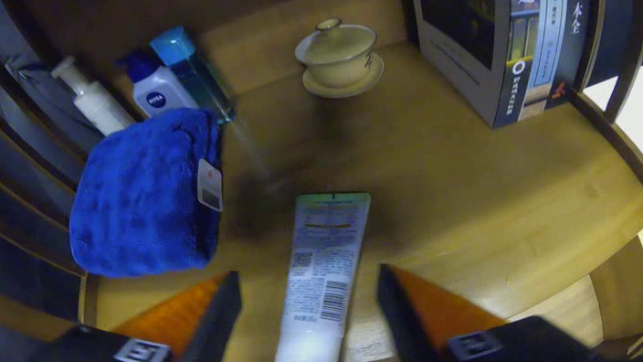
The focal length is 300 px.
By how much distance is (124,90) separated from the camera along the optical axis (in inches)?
13.33

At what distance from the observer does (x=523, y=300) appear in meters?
0.15

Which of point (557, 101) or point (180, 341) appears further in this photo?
point (557, 101)

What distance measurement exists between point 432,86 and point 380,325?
26.3 cm

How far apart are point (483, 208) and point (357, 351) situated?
5.80 inches

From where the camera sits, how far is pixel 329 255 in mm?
194

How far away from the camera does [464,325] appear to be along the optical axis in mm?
87

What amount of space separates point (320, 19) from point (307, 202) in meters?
0.25

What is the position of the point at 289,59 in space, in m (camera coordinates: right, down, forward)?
(-0.040, -0.179, 0.356)

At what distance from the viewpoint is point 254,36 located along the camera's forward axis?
0.32 meters

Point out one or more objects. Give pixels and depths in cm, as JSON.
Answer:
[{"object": "folded blue towel", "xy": [143, 196], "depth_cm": 22.8}, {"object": "teal bottle", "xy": [193, 74], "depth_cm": 29.3}, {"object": "white pump bottle", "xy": [93, 101], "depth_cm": 29.0}, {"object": "blue-capped white bottle", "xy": [156, 87], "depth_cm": 28.9}, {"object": "wooden countertop", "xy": [490, 202], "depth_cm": 20.3}, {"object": "saucer", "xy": [342, 91], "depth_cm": 31.3}]

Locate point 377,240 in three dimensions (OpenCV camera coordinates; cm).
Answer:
(4.2, 5.1, 21.5)

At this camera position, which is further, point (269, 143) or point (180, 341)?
point (269, 143)

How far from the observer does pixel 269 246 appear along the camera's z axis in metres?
0.24

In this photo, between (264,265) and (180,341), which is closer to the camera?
(180,341)

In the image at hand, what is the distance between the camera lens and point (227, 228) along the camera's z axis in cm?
26.1

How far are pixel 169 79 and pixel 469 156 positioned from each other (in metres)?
0.32

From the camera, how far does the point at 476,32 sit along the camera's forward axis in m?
0.19
